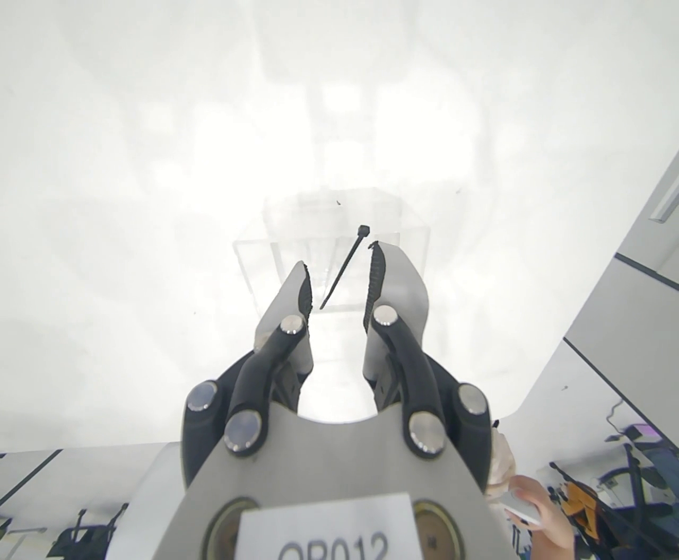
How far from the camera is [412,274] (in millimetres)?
103

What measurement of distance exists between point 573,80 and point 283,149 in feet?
0.489

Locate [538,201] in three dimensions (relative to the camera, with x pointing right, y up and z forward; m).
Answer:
(0.115, 0.038, 0.147)

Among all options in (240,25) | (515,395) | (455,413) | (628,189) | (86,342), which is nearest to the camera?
(455,413)

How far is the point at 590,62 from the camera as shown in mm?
112

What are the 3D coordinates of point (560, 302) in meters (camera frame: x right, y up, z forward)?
(0.168, -0.033, 0.193)

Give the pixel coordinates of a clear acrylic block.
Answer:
[253, 256]

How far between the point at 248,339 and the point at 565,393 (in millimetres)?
2345

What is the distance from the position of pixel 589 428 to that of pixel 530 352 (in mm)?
2895

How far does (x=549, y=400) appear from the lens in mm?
1734

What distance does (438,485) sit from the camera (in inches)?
1.98

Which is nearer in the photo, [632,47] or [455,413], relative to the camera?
[455,413]

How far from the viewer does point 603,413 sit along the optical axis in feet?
6.152

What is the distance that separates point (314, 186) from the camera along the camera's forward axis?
138 millimetres

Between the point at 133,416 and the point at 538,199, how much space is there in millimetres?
434

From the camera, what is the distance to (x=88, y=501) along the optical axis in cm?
215.7

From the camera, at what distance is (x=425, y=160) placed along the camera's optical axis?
13.2cm

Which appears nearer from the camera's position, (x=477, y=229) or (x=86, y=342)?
(x=477, y=229)
